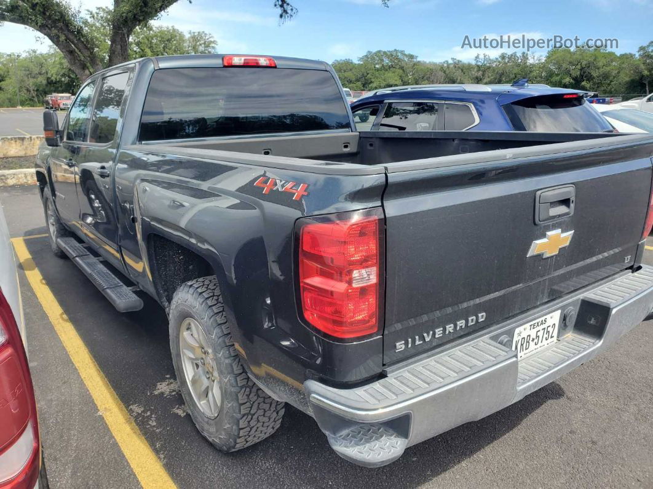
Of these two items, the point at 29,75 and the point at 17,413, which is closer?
the point at 17,413

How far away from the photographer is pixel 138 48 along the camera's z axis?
49.1m

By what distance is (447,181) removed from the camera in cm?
180

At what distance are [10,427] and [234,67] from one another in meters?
2.88

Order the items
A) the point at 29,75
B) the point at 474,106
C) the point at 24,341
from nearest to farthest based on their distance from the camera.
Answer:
1. the point at 24,341
2. the point at 474,106
3. the point at 29,75

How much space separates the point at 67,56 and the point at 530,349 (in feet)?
45.0

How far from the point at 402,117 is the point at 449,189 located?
489 centimetres

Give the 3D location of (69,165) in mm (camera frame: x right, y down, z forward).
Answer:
(-2256, -692, 4285)

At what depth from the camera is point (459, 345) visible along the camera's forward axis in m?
2.02

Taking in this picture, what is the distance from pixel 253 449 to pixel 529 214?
179 cm

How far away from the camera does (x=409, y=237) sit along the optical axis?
1.74 meters

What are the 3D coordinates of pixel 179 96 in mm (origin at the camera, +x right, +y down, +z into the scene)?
(-1012, -1014, 3352)

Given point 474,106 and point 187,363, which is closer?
point 187,363

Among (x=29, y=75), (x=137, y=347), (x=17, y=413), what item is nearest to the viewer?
(x=17, y=413)

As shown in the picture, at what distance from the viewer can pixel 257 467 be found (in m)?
2.42

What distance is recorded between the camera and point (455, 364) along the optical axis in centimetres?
189

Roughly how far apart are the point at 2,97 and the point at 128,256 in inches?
3148

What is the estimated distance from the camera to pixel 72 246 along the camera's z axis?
187 inches

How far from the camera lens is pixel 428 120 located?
6023 mm

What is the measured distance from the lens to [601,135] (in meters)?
2.84

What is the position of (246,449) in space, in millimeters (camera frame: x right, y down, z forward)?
(-416, 1069, 2545)

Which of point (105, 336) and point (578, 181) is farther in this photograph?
point (105, 336)

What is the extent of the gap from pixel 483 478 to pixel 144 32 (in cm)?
4857
